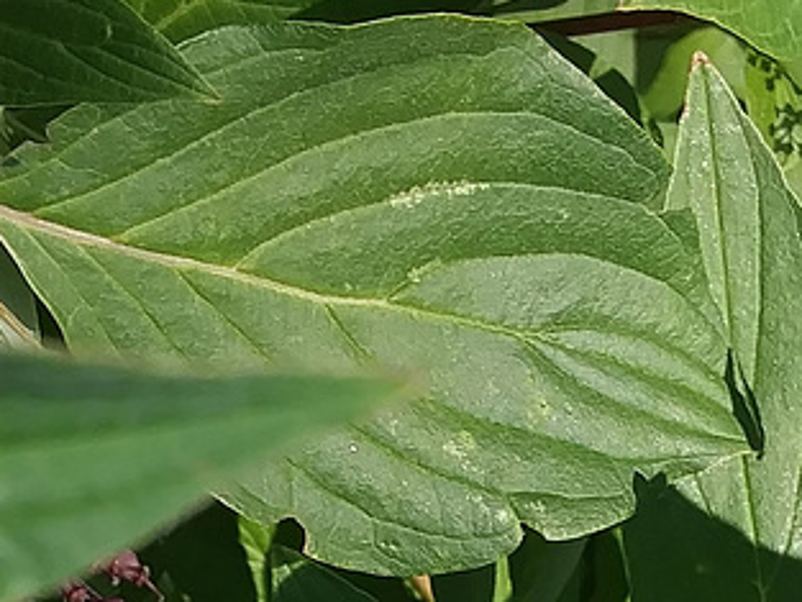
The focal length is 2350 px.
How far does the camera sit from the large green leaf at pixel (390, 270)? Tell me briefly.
Depth: 13.7cm.

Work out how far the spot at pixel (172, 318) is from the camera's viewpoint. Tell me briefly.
The depth is 13.7cm.

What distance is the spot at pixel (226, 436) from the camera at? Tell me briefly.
Around 7.0cm.

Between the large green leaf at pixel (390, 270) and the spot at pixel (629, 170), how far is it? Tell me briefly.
It comes to 1.6cm.

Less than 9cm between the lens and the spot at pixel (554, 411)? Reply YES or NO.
NO

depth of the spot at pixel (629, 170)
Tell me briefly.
I'd say 13.9cm.

